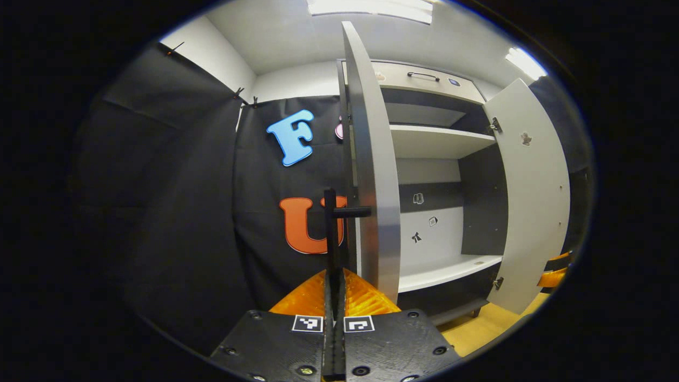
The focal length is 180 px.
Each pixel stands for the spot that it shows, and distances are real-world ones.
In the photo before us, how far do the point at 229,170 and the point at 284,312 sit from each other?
0.805 m

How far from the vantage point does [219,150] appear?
2.031ft

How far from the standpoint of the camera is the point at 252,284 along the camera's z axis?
66.2 cm

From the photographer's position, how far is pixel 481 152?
0.452m

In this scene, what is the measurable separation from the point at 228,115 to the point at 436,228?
3.646 feet

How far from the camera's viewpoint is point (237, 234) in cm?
68.5

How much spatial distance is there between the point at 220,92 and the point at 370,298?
98.2 centimetres

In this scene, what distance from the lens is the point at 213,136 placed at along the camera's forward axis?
0.573 metres

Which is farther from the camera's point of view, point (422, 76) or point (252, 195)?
point (252, 195)

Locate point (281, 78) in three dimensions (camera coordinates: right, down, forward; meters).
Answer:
(-0.585, -1.293, 1.317)

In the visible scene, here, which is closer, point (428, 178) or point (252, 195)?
point (428, 178)

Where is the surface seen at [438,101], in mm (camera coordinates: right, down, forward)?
(305, -317, 403)

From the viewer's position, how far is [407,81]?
0.351 meters

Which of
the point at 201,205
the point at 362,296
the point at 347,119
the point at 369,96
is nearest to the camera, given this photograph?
the point at 362,296

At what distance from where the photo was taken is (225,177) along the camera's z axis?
65.8 centimetres

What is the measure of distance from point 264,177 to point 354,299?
2.623 feet

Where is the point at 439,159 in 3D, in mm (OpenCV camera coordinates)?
(400, -146, 600)

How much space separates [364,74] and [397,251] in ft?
0.613

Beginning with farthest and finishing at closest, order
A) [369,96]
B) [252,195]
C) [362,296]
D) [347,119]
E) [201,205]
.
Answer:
[252,195] > [201,205] > [347,119] > [369,96] > [362,296]

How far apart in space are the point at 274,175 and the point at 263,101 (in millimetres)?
570

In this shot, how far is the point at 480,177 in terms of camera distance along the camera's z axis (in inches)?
18.83

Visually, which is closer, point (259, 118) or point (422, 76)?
point (422, 76)

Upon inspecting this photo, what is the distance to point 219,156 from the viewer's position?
0.616 meters
